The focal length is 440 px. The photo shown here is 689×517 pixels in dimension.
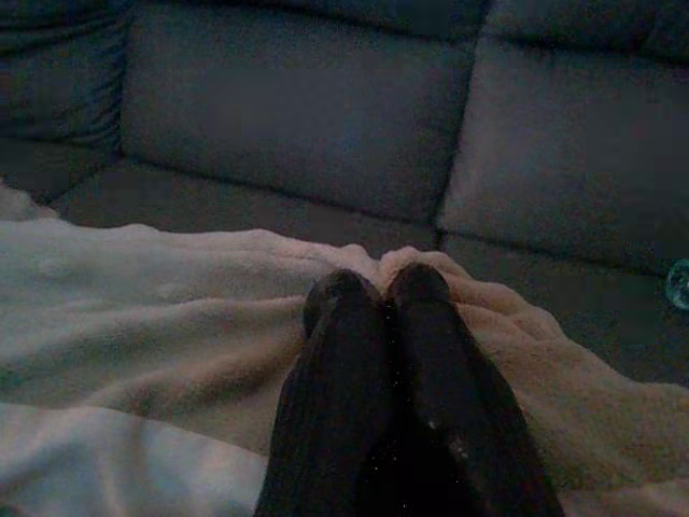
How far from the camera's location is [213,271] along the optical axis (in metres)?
0.12

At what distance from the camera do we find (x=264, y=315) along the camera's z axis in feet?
0.34

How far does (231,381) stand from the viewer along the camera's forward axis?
0.287ft

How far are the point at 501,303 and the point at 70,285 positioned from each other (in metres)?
0.11

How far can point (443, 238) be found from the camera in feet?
2.11

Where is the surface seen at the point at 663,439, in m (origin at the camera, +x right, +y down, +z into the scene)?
(0.055, 0.032, 0.076)

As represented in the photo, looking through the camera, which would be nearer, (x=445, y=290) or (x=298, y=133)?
(x=445, y=290)

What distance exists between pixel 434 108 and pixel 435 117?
1.3 cm

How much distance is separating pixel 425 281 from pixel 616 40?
0.63m

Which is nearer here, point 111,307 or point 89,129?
point 111,307

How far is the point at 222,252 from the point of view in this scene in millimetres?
120

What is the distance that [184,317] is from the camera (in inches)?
3.88

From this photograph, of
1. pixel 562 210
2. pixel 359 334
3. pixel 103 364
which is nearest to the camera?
pixel 359 334

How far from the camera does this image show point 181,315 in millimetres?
99

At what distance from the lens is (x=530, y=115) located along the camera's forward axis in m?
0.59

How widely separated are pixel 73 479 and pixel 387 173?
0.60 metres

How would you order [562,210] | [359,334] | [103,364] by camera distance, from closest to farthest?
[359,334] → [103,364] → [562,210]

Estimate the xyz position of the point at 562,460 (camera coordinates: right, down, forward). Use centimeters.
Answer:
(3.7, 3.4, 7.4)

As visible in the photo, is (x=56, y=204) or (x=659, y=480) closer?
(x=659, y=480)

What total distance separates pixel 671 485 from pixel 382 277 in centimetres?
6.4

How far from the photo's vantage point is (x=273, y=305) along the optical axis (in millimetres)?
105

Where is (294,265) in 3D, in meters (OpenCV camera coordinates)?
(-0.014, 0.002, 0.117)
